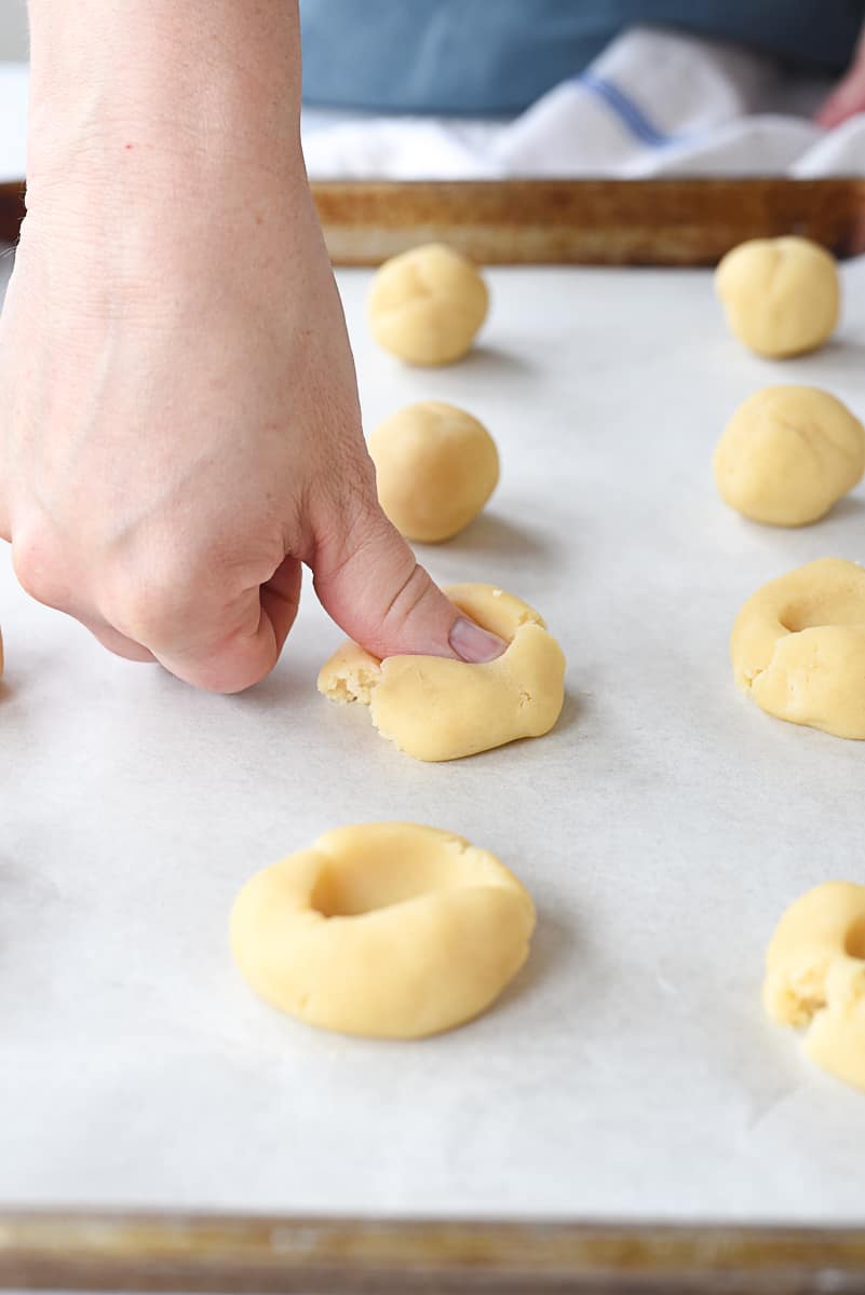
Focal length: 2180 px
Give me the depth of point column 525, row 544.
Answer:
The depth is 20 in.
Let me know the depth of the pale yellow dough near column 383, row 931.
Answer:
Estimated at 15 in.
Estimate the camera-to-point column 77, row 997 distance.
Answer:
I'd say 15 in.
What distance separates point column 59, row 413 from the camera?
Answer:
15 in.
